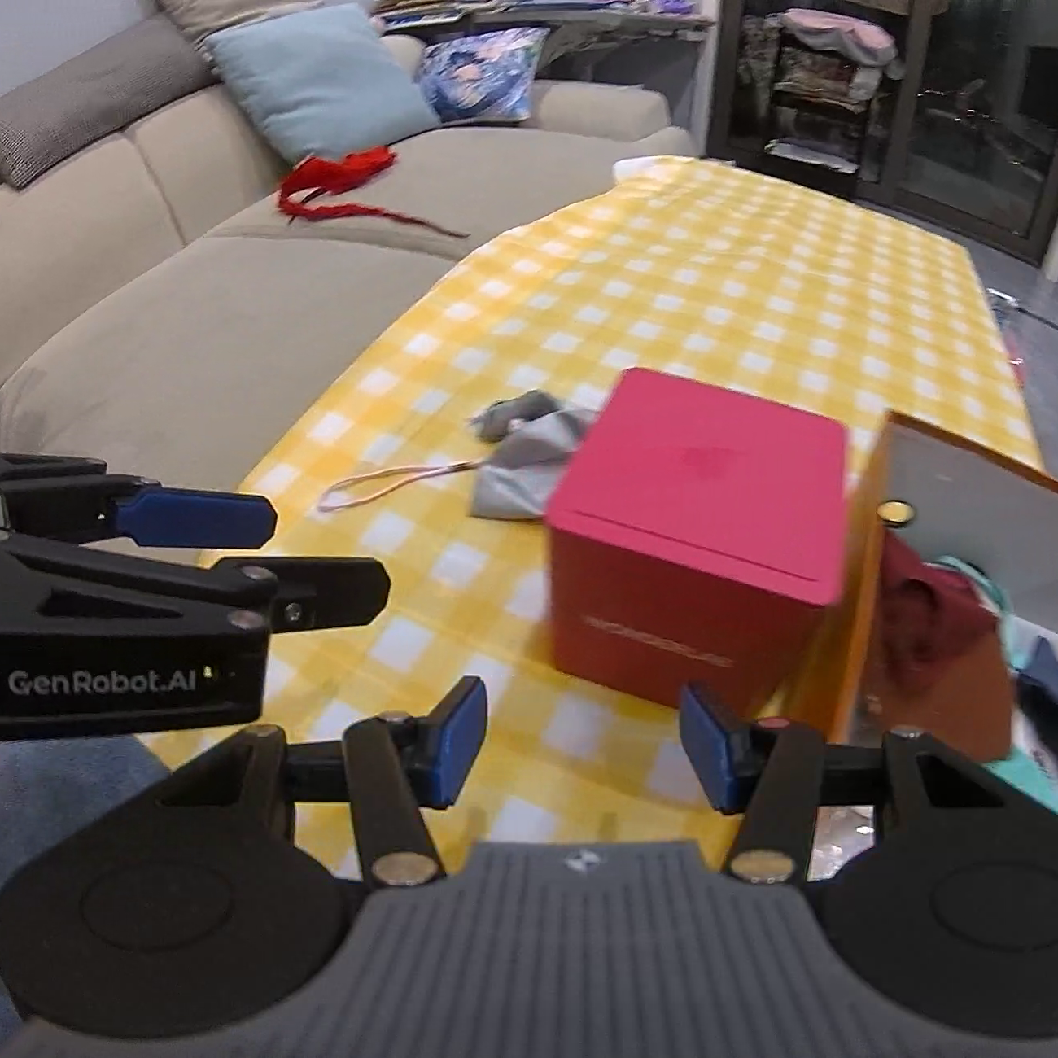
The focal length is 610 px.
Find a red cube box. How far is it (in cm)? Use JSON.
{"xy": [697, 512], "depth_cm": 24.0}
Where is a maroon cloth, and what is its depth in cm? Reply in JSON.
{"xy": [931, 611], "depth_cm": 25.1}
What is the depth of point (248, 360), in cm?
52.0
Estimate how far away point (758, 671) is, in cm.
25.9
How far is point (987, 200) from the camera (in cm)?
203.3
